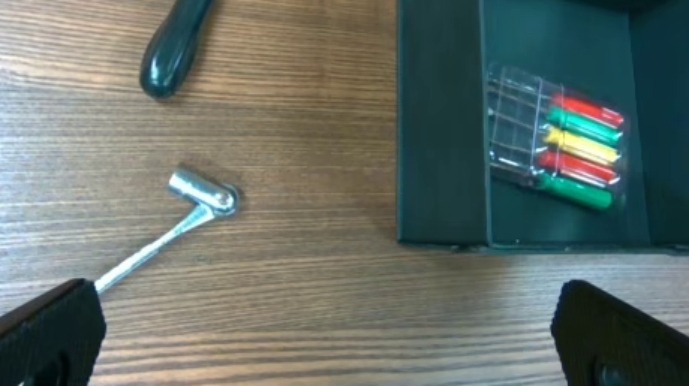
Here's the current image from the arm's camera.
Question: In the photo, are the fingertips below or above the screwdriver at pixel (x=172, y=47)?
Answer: Below

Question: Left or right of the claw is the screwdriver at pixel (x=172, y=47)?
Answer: Left

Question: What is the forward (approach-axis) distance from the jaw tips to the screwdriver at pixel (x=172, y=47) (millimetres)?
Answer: 160 millimetres

